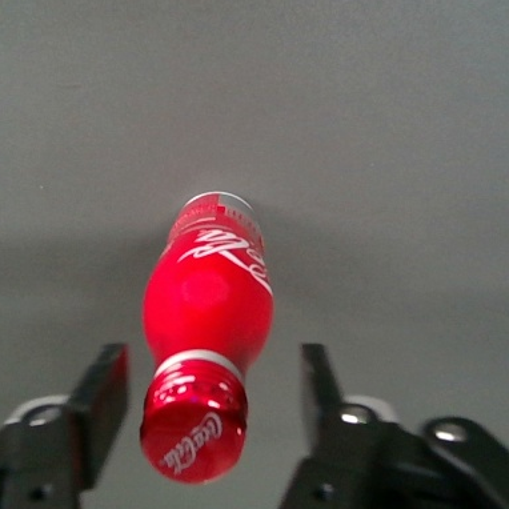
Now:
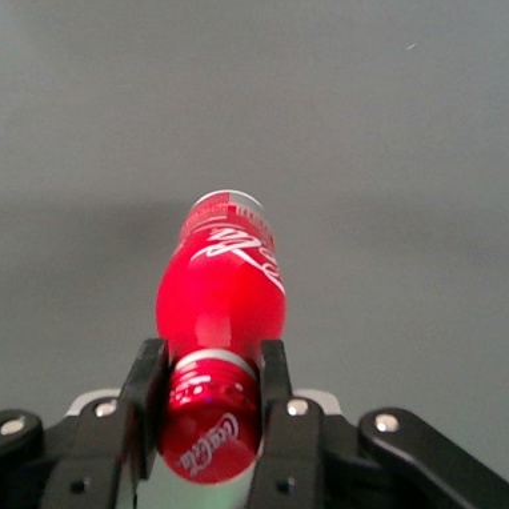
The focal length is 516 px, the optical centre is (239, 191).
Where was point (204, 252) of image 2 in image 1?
moved
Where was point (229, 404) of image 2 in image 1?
moved
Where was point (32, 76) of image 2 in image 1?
out of view
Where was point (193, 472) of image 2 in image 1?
moved
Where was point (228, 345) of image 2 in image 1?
moved
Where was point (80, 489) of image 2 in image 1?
on the gripper
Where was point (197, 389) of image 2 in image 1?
moved
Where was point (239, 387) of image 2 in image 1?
moved
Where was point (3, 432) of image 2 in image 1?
on the gripper
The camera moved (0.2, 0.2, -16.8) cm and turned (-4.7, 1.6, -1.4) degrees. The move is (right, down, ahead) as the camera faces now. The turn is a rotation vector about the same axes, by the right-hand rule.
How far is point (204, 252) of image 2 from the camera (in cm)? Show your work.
In image 1: it moved, so can't triangulate
Depth ≈ 18.7 cm
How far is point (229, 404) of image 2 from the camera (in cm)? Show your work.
In image 1: it moved, so can't triangulate
Depth ≈ 12.4 cm
